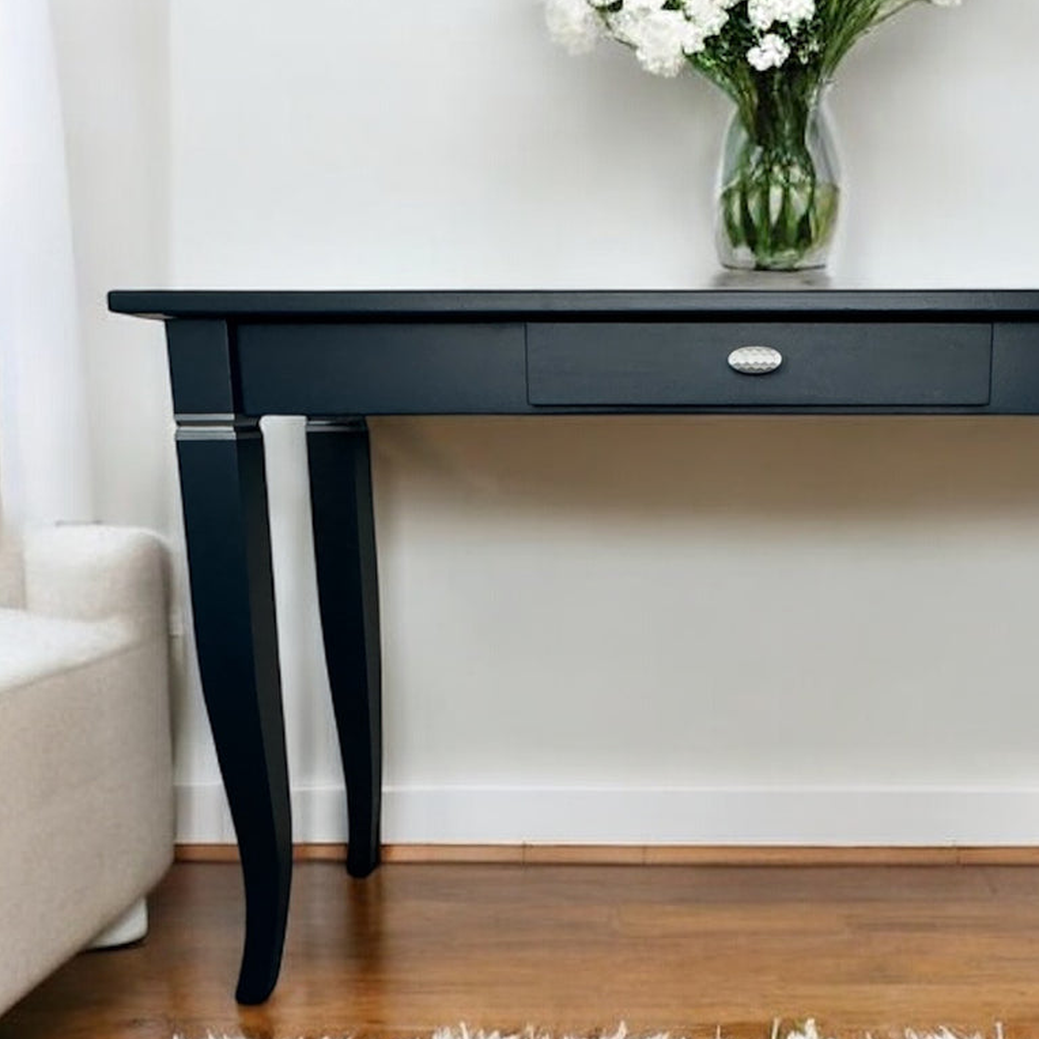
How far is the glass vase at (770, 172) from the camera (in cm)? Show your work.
Endpoints: (778, 100), (777, 272)
True span ≈ 20.3 cm
Span in pixels = √((778 - 777)² + (272 - 100)²) = 172 px
Focal length ≈ 1840 px
Distance from the camera = focal length × true span / span in pixels = 1840 × 20.3 / 172 = 217.2 cm
